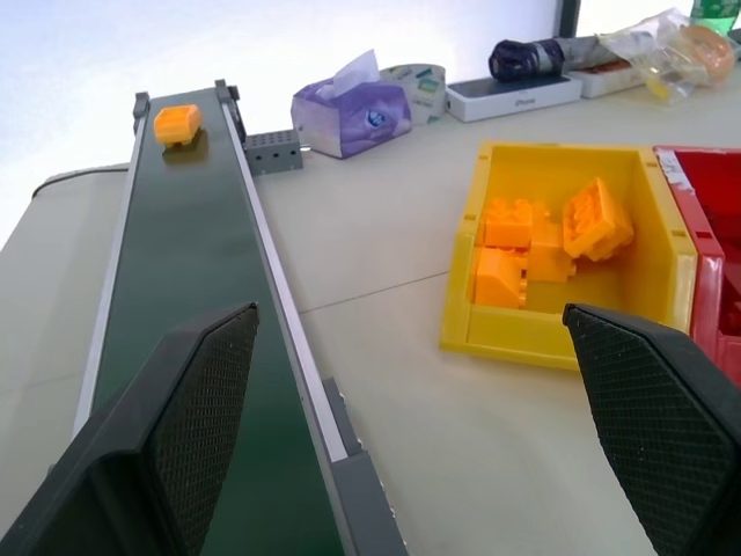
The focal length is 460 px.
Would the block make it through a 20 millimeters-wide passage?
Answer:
No.
